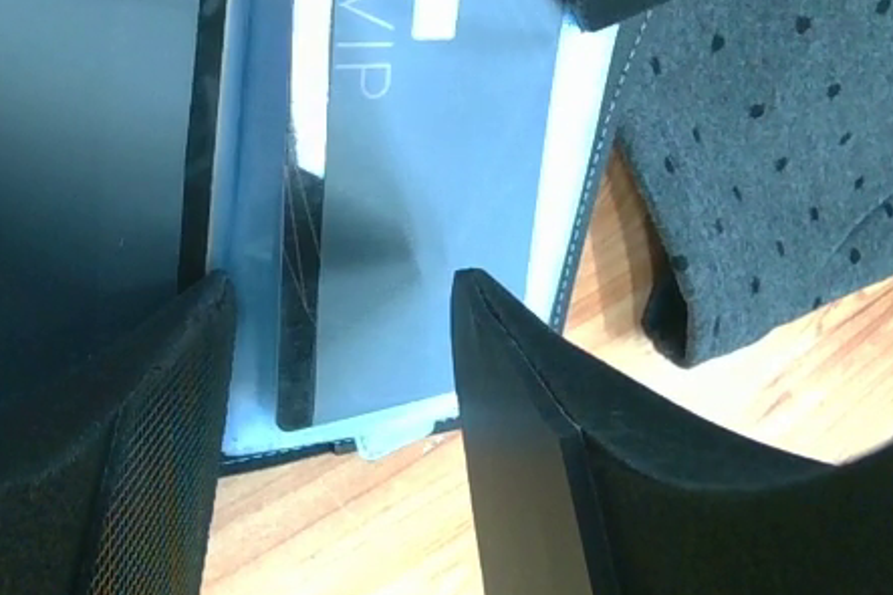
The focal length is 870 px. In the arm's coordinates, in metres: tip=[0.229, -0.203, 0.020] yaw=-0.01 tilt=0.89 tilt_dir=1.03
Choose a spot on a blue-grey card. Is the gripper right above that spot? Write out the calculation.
Blue-grey card: at (418, 186)
Spot straight below the gripper: (337, 282)
Gap right in the picture ≈ 0.015 m
Gap up in the picture ≈ 0.016 m
Picture right, in the arm's axes = (cos(yaw), sin(yaw)) = (cos(-0.01), sin(-0.01)) = (1.000, -0.010)
Picture up, in the arm's axes = (-sin(yaw), cos(yaw)) = (0.010, 1.000)
Move = gap right × picture right + gap up × picture up = 0.015 × (1.000, -0.010) + 0.016 × (0.010, 1.000) = (0.015, 0.016) m
Target = tip + move = (0.229, -0.203) + (0.015, 0.016) = (0.244, -0.187) m
Length of the move = √(0.015² + 0.016²) = 0.022 m
Lined up (within 0.02 m)? 0.022 ≥ 0.02, so no
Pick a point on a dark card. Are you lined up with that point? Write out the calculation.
Dark card: at (15, 146)
Spot straight below the gripper: (337, 282)
Gap right in the picture ≈ -0.051 m
Gap up in the picture ≈ 0.025 m
Picture right, in the arm's axes = (cos(yaw), sin(yaw)) = (cos(-0.01), sin(-0.01)) = (1.000, -0.010)
Picture up, in the arm's axes = (-sin(yaw), cos(yaw)) = (0.010, 1.000)
Move = gap right × picture right + gap up × picture up = -0.051 × (1.000, -0.010) + 0.025 × (0.010, 1.000) = (-0.051, 0.026) m
Target = tip + move = (0.229, -0.203) + (-0.051, 0.026) = (0.178, -0.177) m
Length of the move = √((-0.051)² + 0.026²) = 0.057 m
Lined up (within 0.02 m)? 0.057 ≥ 0.02, so no
